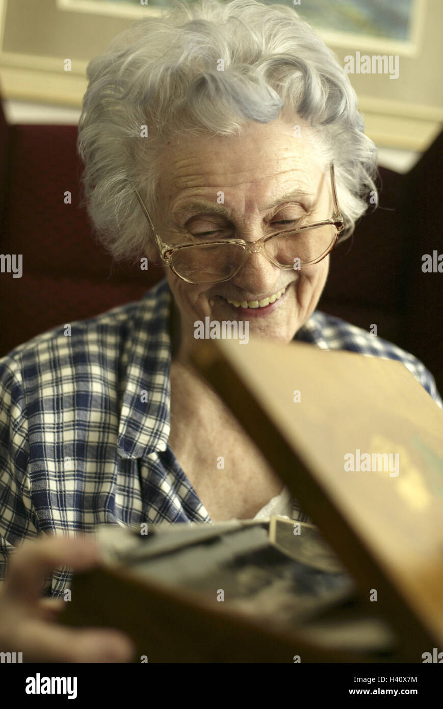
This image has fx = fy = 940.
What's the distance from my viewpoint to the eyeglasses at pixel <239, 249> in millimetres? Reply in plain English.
I'd say 662 millimetres.
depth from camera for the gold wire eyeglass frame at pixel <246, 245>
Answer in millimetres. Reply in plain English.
That's 657 millimetres.
